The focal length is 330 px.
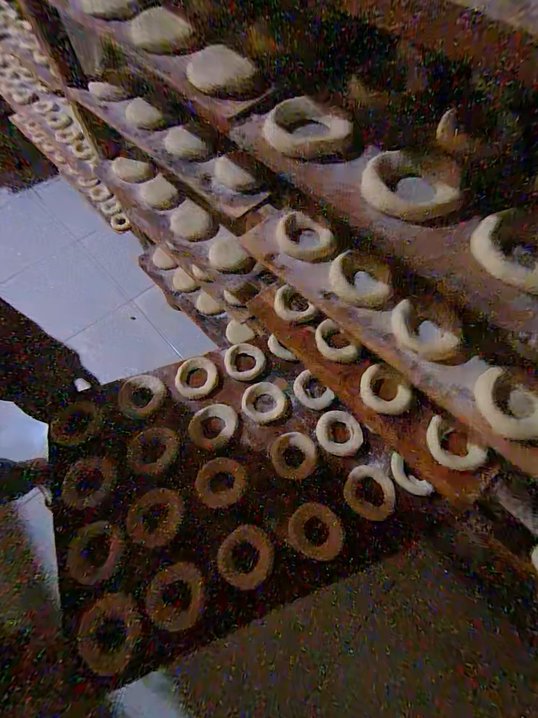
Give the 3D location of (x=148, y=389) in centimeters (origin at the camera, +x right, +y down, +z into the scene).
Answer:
(-21.7, 5.4, 60.1)

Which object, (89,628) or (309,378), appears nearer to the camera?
(89,628)

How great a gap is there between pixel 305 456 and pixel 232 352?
0.779 ft

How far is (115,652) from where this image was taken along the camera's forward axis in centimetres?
37.6

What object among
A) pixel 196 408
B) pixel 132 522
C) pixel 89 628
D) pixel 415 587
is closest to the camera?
pixel 89 628

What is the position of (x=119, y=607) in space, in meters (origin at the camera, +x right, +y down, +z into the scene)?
(-0.186, 0.309, 0.416)

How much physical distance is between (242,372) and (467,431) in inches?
14.87

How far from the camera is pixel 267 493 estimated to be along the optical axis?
0.540 m

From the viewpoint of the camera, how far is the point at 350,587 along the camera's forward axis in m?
0.447

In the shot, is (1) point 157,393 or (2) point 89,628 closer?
(2) point 89,628

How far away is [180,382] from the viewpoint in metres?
0.620

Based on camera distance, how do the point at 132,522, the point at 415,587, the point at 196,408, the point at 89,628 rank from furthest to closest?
the point at 196,408 → the point at 132,522 → the point at 415,587 → the point at 89,628

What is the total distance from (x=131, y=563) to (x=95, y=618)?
0.067 meters

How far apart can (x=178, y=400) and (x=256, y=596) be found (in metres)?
0.325

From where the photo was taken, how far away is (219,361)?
2.114 ft

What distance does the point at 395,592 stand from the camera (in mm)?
437

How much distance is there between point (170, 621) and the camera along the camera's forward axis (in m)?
0.410

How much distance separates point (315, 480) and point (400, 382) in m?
0.210

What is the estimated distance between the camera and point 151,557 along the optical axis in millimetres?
468

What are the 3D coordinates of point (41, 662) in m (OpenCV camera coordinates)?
(-0.241, 0.322, 0.355)

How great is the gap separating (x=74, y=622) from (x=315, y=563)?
1.003 ft

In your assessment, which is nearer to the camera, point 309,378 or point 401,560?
point 401,560

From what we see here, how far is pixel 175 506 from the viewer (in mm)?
519
